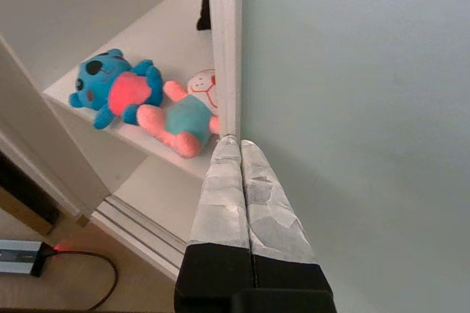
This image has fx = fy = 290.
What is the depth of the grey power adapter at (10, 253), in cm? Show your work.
Physical size ≈ 10.9 cm
Endpoints: (9, 273), (12, 240)
Size in pixels = √((12 − 9)² + (273 − 240)²) = 33 px
Distance from the camera = focal length × physical size / size in pixels = 290 × 10.9 / 33 = 95.8 cm
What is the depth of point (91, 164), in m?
0.87
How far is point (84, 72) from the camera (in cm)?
51.6
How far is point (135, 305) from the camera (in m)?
0.89
